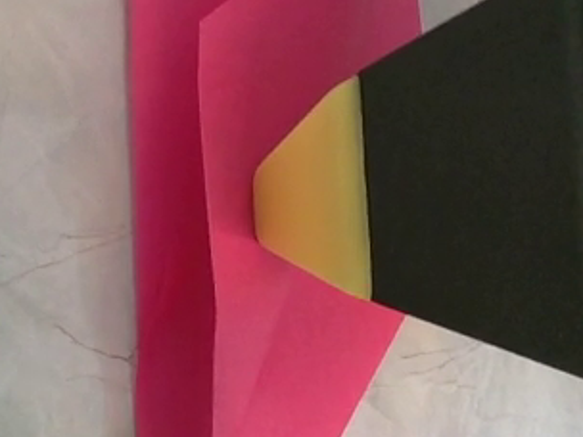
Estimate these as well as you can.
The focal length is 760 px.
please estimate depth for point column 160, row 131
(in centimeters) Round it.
Close to 16 cm.

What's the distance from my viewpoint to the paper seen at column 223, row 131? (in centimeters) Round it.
Roughly 16 cm from the viewpoint.

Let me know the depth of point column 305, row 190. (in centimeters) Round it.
Estimated at 13 cm.

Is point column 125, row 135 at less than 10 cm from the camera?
no

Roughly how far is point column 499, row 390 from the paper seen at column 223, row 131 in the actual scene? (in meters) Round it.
About 0.11 m.

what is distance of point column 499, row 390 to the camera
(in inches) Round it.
9 in, roughly.

